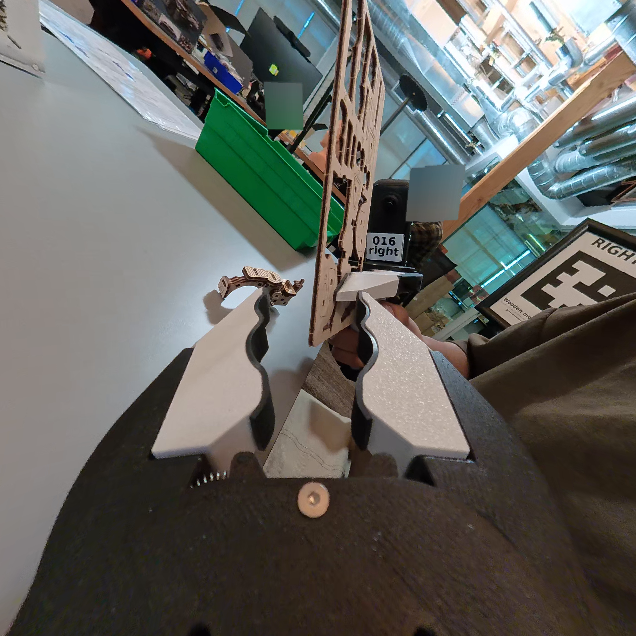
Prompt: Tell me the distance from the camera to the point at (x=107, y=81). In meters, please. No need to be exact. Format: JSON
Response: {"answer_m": 0.41}

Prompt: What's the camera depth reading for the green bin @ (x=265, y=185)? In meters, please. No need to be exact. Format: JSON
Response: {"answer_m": 0.48}

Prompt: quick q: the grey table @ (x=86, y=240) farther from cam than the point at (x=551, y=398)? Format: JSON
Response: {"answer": false}

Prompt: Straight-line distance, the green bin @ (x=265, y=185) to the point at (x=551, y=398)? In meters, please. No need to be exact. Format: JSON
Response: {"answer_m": 0.50}

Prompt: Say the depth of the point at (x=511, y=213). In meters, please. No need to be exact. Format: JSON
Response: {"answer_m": 4.88}

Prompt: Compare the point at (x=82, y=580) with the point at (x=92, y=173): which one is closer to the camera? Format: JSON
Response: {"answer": "point at (x=82, y=580)"}

